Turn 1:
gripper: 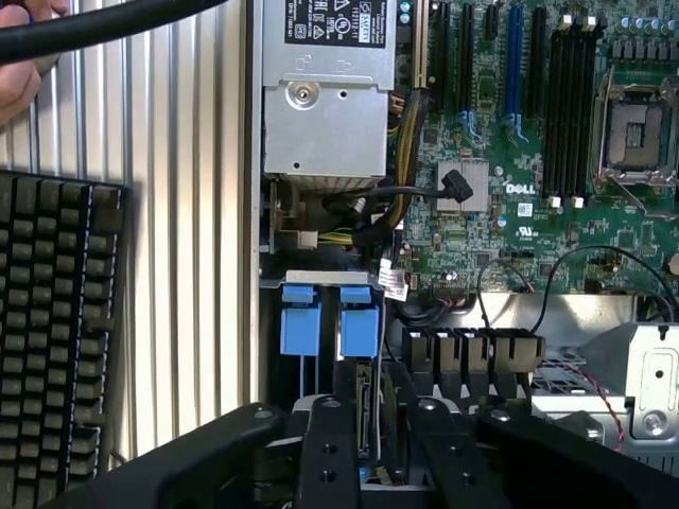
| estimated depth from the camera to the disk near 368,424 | 9.7 inches |
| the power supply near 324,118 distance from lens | 8.3 inches |
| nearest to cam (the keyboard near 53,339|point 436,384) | point 436,384 |
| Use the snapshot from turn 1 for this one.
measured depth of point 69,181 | 13.7 inches |
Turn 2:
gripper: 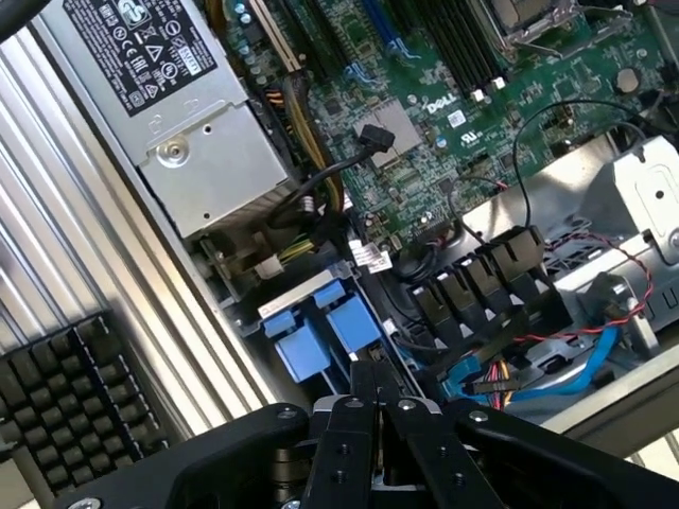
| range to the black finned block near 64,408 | 14.0 inches |
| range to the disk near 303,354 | 9.1 inches |
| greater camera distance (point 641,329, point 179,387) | point 179,387 |
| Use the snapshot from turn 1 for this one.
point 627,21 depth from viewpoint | 14.0 inches |
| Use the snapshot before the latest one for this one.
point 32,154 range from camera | 14.5 inches |
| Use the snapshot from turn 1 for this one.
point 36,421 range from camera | 14.0 inches |
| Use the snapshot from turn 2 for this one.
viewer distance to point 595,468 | 3.2 inches |
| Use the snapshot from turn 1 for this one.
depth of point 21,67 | 12.6 inches |
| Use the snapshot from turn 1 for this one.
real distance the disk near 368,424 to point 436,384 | 3.0 inches |
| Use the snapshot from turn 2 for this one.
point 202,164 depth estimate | 8.2 inches |
